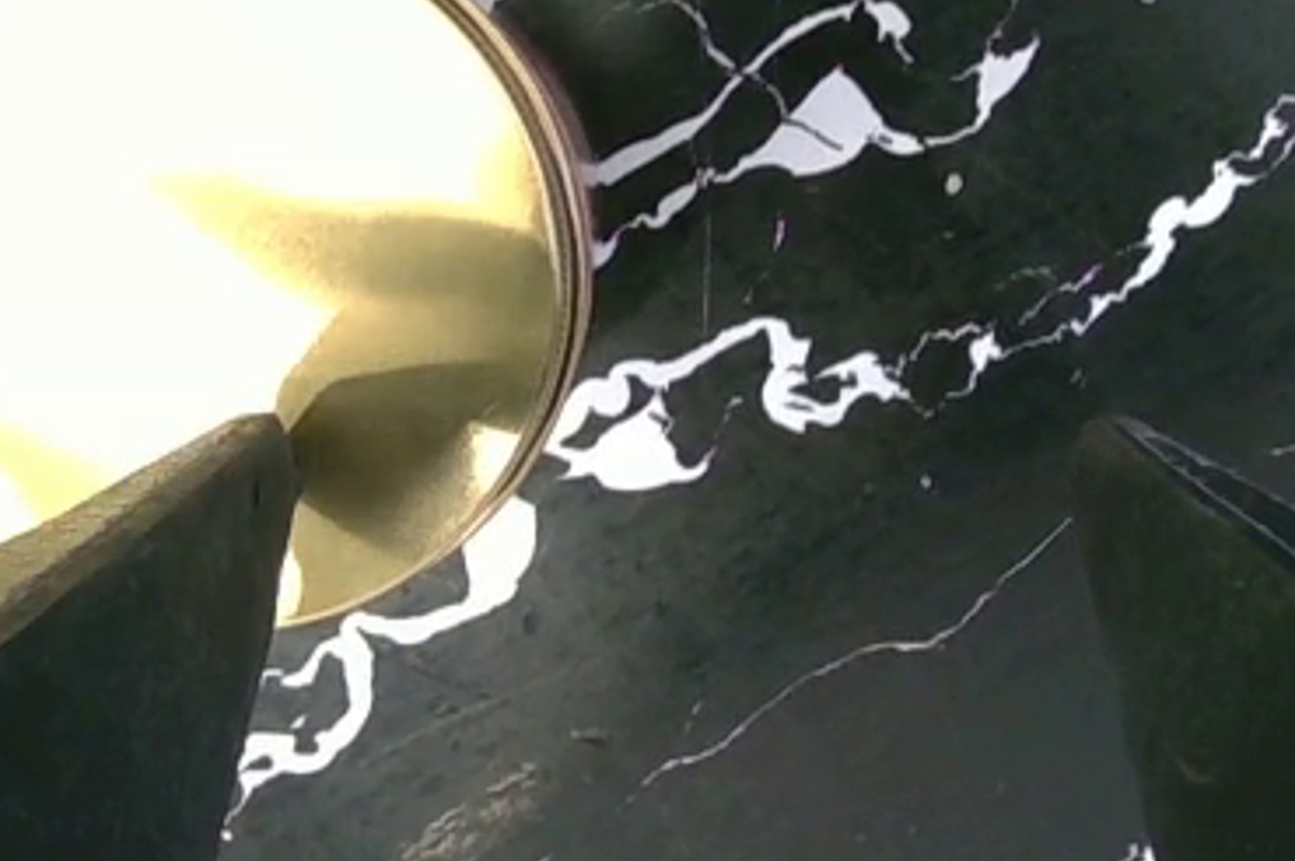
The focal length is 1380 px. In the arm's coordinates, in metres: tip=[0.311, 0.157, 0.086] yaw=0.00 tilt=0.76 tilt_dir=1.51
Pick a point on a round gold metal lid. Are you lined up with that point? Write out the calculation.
Round gold metal lid: pixel (204, 166)
Where the gripper would land, going straight down: (660, 332)
Offset right in the picture ≈ -0.051 m
Offset up in the picture ≈ 0.031 m
Picture right, in the arm's axes = (cos(yaw), sin(yaw)) = (cos(0.00), sin(0.00)) = (1.000, 0.000)
Picture up, in the arm's axes = (-sin(yaw), cos(yaw)) = (0.000, 1.000)
Move = offset right · picture right + offset up · picture up = -0.051 · (1.000, 0.000) + 0.031 · (0.000, 1.000) = (-0.051, 0.031) m
Goal = tip + move = (0.311, 0.157) + (-0.051, 0.031) = (0.260, 0.188) m
Distance to move = √((-0.051)² + 0.031²) = 0.060 m
Lined up (within 0.02 m)? 0.060 ≥ 0.02, so no
